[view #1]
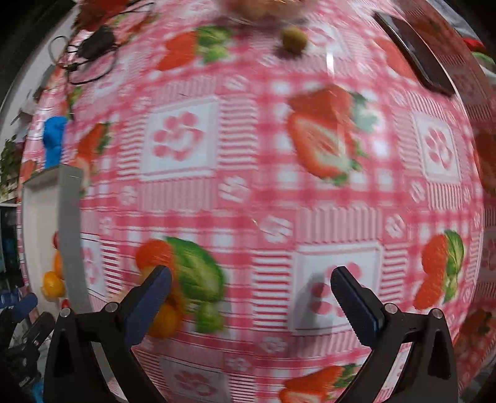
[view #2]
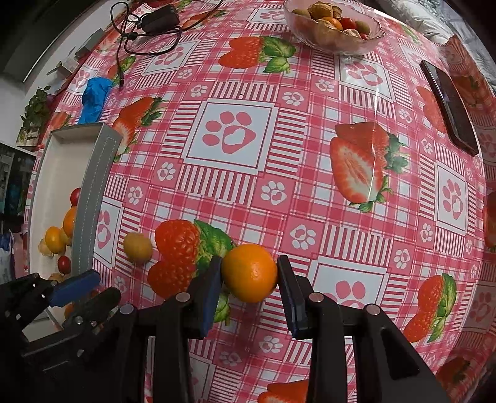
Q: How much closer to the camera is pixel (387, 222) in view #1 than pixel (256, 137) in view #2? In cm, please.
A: 3.3 centimetres
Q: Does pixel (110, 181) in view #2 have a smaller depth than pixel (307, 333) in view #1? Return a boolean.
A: False
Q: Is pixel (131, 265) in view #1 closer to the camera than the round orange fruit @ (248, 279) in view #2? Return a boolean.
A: False
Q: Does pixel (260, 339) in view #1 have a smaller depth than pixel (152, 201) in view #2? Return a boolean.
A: True
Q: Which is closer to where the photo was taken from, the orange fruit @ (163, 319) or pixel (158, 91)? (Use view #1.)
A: The orange fruit @ (163, 319)
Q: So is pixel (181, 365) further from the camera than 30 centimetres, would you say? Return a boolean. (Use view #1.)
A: False
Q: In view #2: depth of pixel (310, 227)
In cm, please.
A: About 14.0 centimetres
